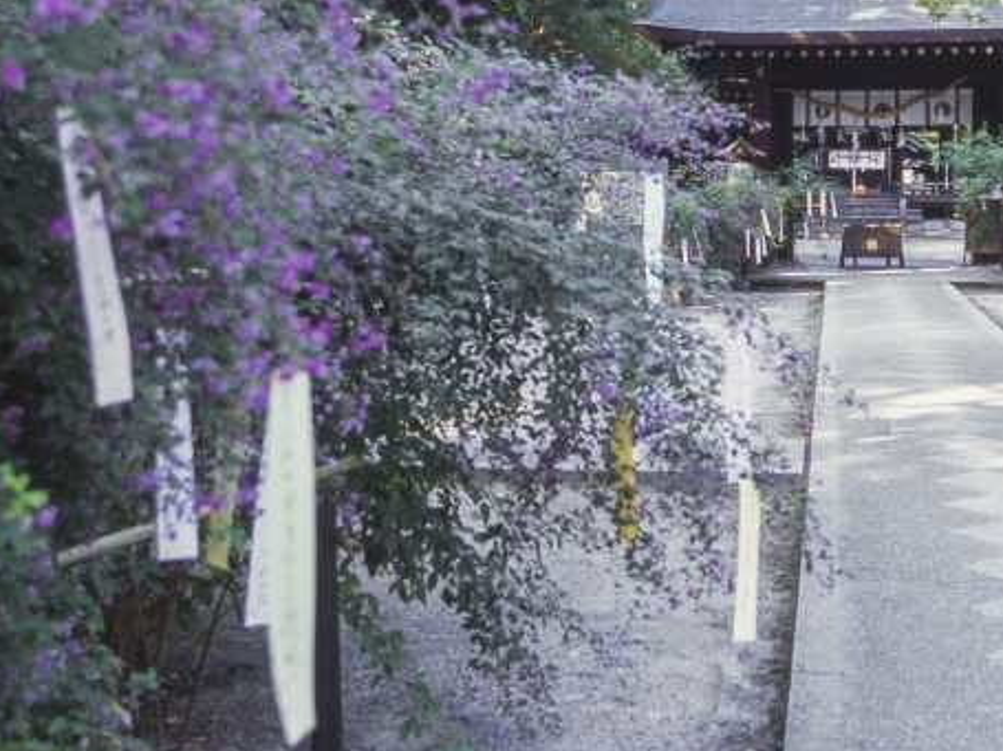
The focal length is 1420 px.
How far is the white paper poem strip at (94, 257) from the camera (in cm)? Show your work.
Edges: (72, 109), (115, 406)
Actual span ≈ 33.2 cm
Span in the image = √((115 - 72)² + (406 - 109)²) = 300 px
Distance from the camera = focal length × actual span / span in the image = 1420 × 33.2 / 300 = 157.1 cm
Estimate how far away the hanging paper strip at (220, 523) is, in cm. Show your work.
Edges: (225, 477), (215, 570)
Actual span ≈ 14.6 cm
Span in the image = √((225 - 215)² + (570 - 477)²) = 94 px
Distance from the camera = focal length × actual span / span in the image = 1420 × 14.6 / 94 = 220.6 cm
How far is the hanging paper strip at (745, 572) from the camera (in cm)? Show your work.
Edges: (751, 479), (743, 645)
Actual span ≈ 37.0 cm
Span in the image = √((751 - 743)² + (645 - 479)²) = 166 px
Distance from the camera = focal length × actual span / span in the image = 1420 × 37.0 / 166 = 316.5 cm
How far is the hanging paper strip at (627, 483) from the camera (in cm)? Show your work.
Edges: (621, 406), (628, 545)
Actual span ≈ 31.1 cm
Span in the image = √((628 - 621)² + (545 - 406)²) = 139 px
Distance from the camera = focal length × actual span / span in the image = 1420 × 31.1 / 139 = 317.7 cm
